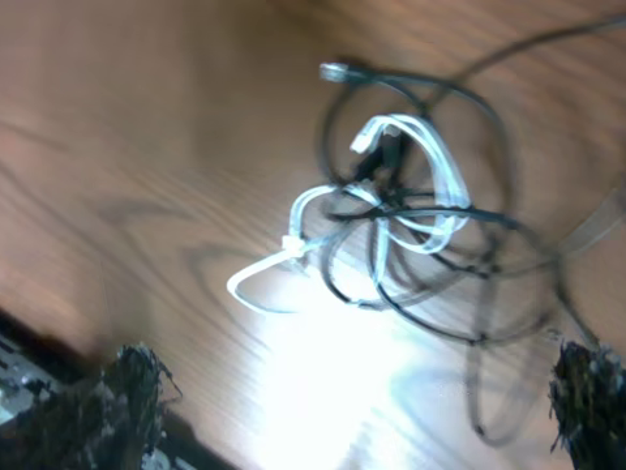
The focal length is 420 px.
Given the surface at column 438, row 196 and the surface at column 178, row 88, return the one closer to the camera. Reply in plain English.
Answer: It looks like the surface at column 438, row 196 is nearer.
Find the real distance, not the image one, between the surface at column 462, row 239 and the surface at column 132, row 299. Report lengths in mm. Reply in plain English.
Answer: They're about 309 mm apart.
From the camera's point of view, is the surface at column 30, row 120 or the surface at column 462, row 239 farther away? Reply in plain English.
Answer: The surface at column 30, row 120 is further away.
